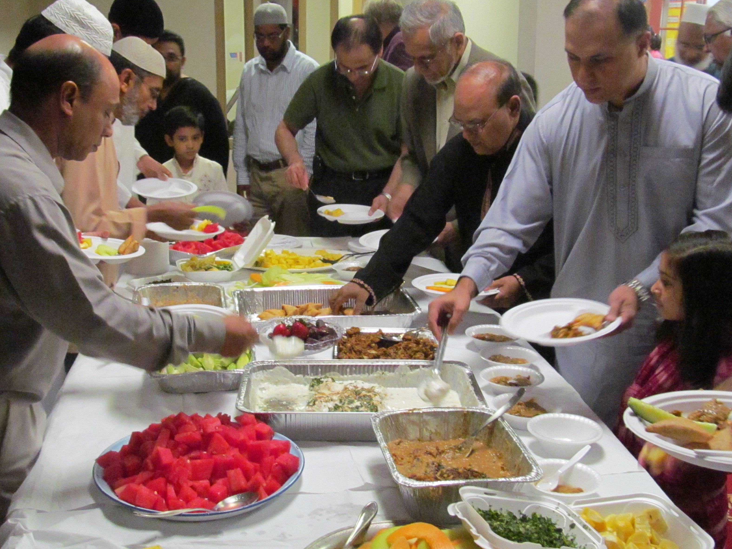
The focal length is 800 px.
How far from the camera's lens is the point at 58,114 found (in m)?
1.58

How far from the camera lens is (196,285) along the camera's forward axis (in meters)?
2.49

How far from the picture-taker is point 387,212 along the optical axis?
342 centimetres

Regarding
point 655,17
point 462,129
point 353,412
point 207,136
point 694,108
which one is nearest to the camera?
point 353,412

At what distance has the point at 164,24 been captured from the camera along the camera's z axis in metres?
5.78

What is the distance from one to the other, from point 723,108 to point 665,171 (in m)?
0.91

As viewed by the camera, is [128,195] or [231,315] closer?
[231,315]

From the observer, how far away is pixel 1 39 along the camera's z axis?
19.0 ft

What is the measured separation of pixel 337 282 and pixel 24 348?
1.24 meters

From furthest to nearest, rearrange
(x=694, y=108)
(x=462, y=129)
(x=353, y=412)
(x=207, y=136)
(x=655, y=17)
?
(x=655, y=17), (x=207, y=136), (x=462, y=129), (x=694, y=108), (x=353, y=412)

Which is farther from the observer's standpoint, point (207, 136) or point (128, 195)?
point (207, 136)

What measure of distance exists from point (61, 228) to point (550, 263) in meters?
1.62

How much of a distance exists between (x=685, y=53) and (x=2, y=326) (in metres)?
4.36

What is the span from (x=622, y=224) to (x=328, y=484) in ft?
4.08

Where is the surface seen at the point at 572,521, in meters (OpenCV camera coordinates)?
(0.32, 0.38, 1.26)

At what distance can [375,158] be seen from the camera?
4170 millimetres

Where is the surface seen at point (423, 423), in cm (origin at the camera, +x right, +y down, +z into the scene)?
(11, 29, 158)

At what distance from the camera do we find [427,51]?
3243 mm

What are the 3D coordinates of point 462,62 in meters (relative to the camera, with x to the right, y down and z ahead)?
(0.40, -0.87, 3.33)

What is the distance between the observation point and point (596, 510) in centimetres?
136

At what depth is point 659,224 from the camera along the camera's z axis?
226 cm

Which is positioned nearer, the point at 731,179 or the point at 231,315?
the point at 231,315

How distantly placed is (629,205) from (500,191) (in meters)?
0.38
